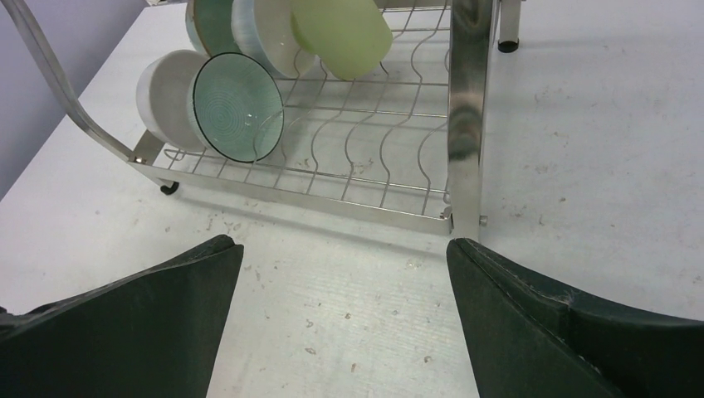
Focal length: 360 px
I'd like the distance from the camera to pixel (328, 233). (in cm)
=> Close to 37 centimeters.
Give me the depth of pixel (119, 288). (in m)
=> 0.08 meters, roughly.
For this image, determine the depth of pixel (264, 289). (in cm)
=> 36 centimeters from the camera.
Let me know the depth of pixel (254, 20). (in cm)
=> The depth is 37 centimeters.
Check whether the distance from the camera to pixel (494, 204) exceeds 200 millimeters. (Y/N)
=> Y
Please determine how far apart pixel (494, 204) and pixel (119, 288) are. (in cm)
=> Looks like 32 centimeters.
